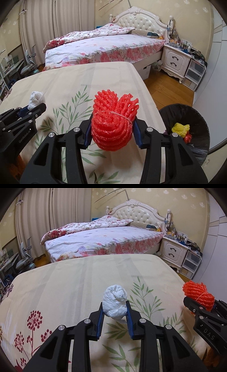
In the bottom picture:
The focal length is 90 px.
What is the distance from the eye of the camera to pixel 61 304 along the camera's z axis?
0.160 meters

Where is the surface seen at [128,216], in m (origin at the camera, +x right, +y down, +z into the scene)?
(0.339, -1.720, 1.719)

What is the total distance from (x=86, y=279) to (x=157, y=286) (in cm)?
18.9

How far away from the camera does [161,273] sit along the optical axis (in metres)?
0.250

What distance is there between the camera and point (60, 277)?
0.226 metres

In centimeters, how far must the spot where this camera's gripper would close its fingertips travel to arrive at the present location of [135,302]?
6.1

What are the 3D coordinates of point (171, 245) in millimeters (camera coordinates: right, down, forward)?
(1027, -674, 1213)

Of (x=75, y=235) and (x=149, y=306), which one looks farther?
(x=75, y=235)

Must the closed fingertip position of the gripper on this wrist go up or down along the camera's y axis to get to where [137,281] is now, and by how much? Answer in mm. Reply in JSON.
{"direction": "up", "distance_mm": 39}

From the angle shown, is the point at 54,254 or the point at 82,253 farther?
the point at 54,254

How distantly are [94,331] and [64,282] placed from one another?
0.194 meters

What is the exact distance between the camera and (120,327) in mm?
135

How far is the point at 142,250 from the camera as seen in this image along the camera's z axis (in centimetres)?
86.4

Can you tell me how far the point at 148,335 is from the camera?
5.6 cm

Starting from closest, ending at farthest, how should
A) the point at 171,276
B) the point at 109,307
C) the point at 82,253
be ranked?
the point at 109,307 → the point at 171,276 → the point at 82,253

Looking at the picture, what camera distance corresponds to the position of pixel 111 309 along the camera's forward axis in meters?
0.093

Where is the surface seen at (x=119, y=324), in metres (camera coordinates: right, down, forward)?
(0.007, 0.071, 0.139)

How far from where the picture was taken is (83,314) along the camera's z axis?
0.150 m

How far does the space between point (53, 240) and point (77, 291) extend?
3.061ft

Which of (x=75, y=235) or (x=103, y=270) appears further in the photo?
(x=75, y=235)

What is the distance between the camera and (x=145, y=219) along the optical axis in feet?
4.966

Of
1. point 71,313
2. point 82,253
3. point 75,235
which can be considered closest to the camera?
point 71,313

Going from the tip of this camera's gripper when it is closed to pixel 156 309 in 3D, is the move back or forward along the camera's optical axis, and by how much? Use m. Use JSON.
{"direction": "forward", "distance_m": 0.029}

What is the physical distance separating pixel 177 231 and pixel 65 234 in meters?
2.058

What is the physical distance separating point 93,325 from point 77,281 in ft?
0.557

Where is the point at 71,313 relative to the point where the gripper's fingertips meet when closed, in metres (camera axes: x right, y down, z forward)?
(-0.084, 0.024, 0.018)

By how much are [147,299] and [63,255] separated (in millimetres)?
348
